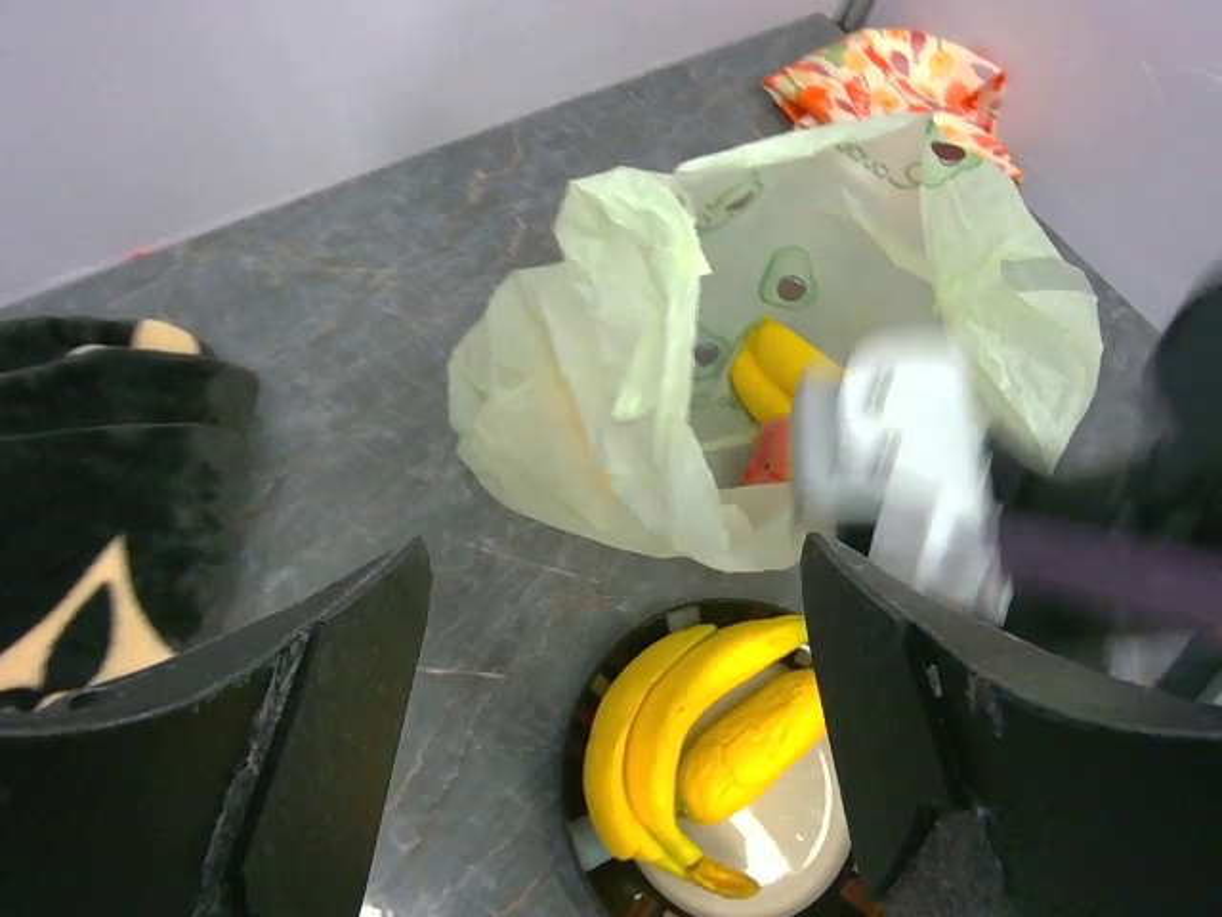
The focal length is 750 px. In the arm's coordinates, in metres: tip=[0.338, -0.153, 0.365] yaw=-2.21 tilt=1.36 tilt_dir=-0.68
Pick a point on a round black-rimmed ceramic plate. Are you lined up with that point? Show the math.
Round black-rimmed ceramic plate: at (795, 816)
Where the gripper would land, going straight down: (529, 751)
Gap right in the image ≈ 0.167 m
Gap up in the image ≈ -0.037 m
Image right, in the arm's axes = (cos(yaw), sin(yaw)) = (cos(-2.21), sin(-2.21)) = (-0.597, -0.803)
Image up, in the arm's axes = (-sin(yaw), cos(yaw)) = (0.803, -0.597)
Move = gap right × image right + gap up × image up = 0.167 × (-0.597, -0.803) + (-0.037) × (0.803, -0.597) = (-0.129, -0.112) m
New position = tip + move = (0.338, -0.153) + (-0.129, -0.112) = (0.209, -0.265) m
Length of the move = √((-0.129)² + (-0.112)²) = 0.171 m
Lined up (within 0.02 m)? 0.171 ≥ 0.02, so no
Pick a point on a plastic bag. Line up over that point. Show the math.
Plastic bag: at (663, 272)
Where the gripper would land, going straight down: (529, 751)
Gap right in the image ≈ 0.030 m
Gap up in the image ≈ 0.143 m
Image right, in the arm's axes = (cos(yaw), sin(yaw)) = (cos(-2.21), sin(-2.21)) = (-0.597, -0.803)
Image up, in the arm's axes = (-sin(yaw), cos(yaw)) = (0.803, -0.597)
Move = gap right × image right + gap up × image up = 0.030 × (-0.597, -0.803) + 0.143 × (0.803, -0.597) = (0.097, -0.109) m
New position = tip + move = (0.338, -0.153) + (0.097, -0.109) = (0.435, -0.262) m
Length of the move = √(0.097² + (-0.109)²) = 0.146 m
Lined up to begin with (within 0.02 m)? 0.146 ≥ 0.02, so no
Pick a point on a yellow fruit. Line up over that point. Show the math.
Yellow fruit: at (745, 753)
Where the gripper would land, going straight down: (529, 751)
Gap right in the image ≈ 0.122 m
Gap up in the image ≈ -0.005 m
Image right, in the arm's axes = (cos(yaw), sin(yaw)) = (cos(-2.21), sin(-2.21)) = (-0.597, -0.803)
Image up, in the arm's axes = (-sin(yaw), cos(yaw)) = (0.803, -0.597)
Move = gap right × image right + gap up × image up = 0.122 × (-0.597, -0.803) + (-0.005) × (0.803, -0.597) = (-0.077, -0.095) m
New position = tip + move = (0.338, -0.153) + (-0.077, -0.095) = (0.261, -0.248) m
Length of the move = √((-0.077)² + (-0.095)²) = 0.122 m
Lined up to begin with (within 0.02 m)? 0.122 ≥ 0.02, so no
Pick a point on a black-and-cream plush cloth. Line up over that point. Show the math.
Black-and-cream plush cloth: at (125, 419)
Where the gripper would land, going straight down: (529, 751)
Gap right in the image ≈ -0.236 m
Gap up in the image ≈ 0.158 m
Image right, in the arm's axes = (cos(yaw), sin(yaw)) = (cos(-2.21), sin(-2.21)) = (-0.597, -0.803)
Image up, in the arm's axes = (-sin(yaw), cos(yaw)) = (0.803, -0.597)
Move = gap right × image right + gap up × image up = -0.236 × (-0.597, -0.803) + 0.158 × (0.803, -0.597) = (0.268, 0.095) m
New position = tip + move = (0.338, -0.153) + (0.268, 0.095) = (0.606, -0.058) m
Length of the move = √(0.268² + 0.095²) = 0.284 m
Lined up to begin with (within 0.02 m)? 0.284 ≥ 0.02, so no
